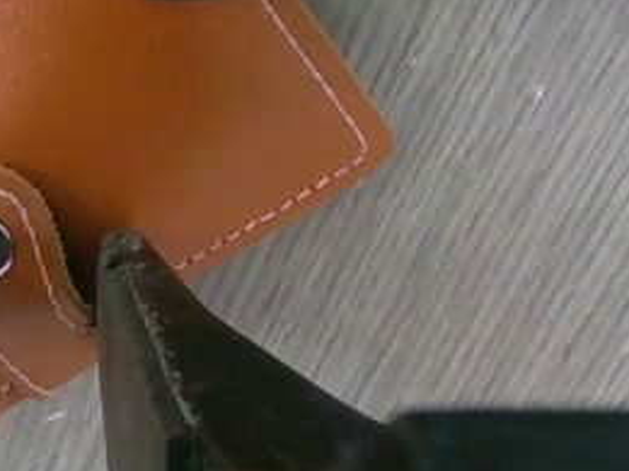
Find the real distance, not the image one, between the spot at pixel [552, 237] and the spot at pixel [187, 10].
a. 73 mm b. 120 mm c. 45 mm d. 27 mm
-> a.
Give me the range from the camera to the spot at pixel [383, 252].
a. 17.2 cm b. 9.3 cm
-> a.
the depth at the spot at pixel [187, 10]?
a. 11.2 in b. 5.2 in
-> b.
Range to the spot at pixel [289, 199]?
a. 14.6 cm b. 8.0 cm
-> a.
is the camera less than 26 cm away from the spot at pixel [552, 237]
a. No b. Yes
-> b.
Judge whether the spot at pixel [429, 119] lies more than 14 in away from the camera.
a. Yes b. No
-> b.
